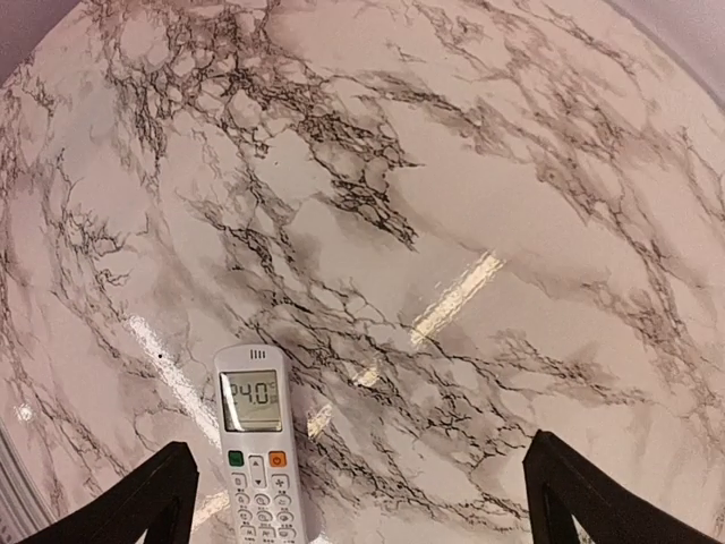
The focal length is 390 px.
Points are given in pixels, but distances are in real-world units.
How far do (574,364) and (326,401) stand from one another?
15.7 centimetres

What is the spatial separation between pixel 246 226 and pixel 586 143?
25.0 centimetres

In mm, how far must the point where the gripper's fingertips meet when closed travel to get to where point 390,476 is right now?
143

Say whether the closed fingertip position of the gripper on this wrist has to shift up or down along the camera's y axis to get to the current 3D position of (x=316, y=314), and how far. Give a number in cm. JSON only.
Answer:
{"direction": "up", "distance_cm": 2.3}

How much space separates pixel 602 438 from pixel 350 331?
0.181 meters

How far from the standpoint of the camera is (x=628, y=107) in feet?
0.793

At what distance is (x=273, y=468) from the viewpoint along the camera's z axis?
203 mm

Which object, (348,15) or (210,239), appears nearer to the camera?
(210,239)

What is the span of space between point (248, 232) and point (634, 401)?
28.5 centimetres

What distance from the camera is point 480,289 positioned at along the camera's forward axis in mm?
230

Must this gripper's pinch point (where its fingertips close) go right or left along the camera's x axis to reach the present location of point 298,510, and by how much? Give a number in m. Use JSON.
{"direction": "left", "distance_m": 0.035}

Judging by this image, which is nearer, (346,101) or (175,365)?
(175,365)

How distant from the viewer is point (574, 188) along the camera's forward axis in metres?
0.235

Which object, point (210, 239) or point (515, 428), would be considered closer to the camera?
point (515, 428)

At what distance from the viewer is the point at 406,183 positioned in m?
0.248

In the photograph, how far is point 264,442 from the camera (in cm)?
20.6

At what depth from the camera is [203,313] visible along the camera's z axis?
24.7 cm

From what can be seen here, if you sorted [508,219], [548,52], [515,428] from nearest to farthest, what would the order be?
[515,428]
[508,219]
[548,52]

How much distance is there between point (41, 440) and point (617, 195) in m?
0.503

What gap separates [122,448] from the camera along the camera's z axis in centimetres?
23.4

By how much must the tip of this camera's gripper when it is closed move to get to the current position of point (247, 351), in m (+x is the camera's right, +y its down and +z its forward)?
(-0.064, -0.003, 0.125)

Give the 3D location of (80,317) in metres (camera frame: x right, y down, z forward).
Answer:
(-0.217, 0.039, 0.258)

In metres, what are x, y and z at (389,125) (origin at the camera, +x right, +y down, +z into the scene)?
(0.025, -0.099, 0.257)

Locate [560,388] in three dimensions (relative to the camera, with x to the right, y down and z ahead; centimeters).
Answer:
(12.9, 7.4, 21.3)

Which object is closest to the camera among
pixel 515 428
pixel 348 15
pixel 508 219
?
pixel 515 428

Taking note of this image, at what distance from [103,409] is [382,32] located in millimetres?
367

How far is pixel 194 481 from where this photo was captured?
0.094m
